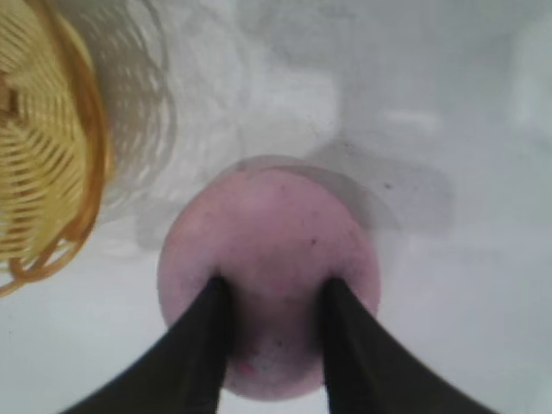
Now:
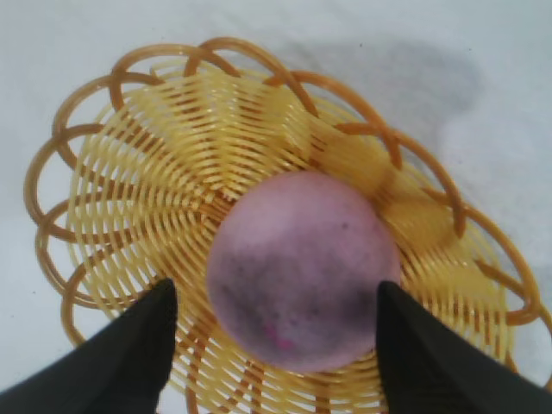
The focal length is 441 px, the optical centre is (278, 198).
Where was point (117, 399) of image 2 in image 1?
on the gripper
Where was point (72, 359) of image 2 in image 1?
on the gripper
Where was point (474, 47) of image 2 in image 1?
out of view
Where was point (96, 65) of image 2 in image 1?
out of view
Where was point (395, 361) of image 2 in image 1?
on the gripper
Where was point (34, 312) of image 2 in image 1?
out of view
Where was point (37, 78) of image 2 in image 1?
out of view
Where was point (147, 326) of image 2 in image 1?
on the gripper
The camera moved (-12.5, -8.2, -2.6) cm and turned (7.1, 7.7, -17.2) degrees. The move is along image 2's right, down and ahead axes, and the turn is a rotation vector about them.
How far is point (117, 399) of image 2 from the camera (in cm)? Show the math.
Match in image 1: it moves with the camera, so can't triangulate
Depth by eye: about 8.0 cm
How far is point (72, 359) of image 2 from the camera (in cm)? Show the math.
Match in image 1: it moves with the camera, so can't triangulate
Depth by eye: about 8.1 cm
